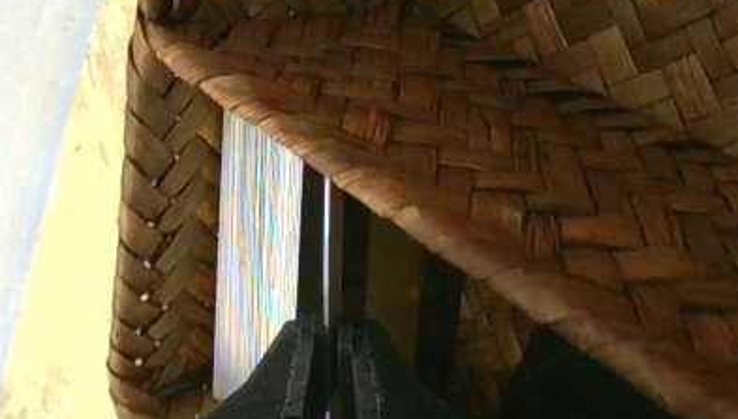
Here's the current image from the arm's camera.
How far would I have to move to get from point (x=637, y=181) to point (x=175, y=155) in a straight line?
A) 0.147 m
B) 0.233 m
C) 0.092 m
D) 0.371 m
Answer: C) 0.092 m
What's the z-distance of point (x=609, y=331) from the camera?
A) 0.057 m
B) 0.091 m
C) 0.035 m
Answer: B) 0.091 m
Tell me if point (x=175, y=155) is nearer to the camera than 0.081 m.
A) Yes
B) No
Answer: B) No
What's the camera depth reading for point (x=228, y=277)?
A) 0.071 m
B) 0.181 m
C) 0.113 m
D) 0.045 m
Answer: B) 0.181 m
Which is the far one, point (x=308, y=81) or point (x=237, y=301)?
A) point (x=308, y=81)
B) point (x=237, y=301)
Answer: B) point (x=237, y=301)
